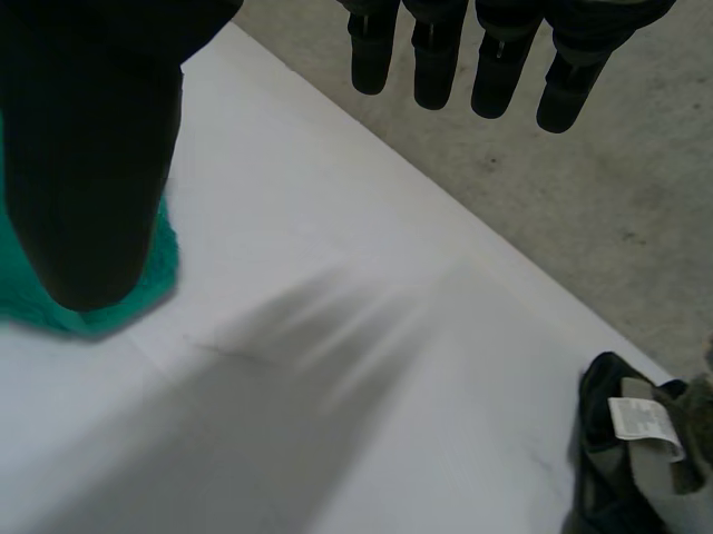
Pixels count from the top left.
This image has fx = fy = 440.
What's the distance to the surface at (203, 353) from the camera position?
The depth is 21.5 cm.

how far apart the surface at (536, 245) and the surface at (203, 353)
roughly 53.6 cm

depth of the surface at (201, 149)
Approximately 36.1 cm.

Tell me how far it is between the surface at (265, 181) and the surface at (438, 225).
About 23.6 cm apart.

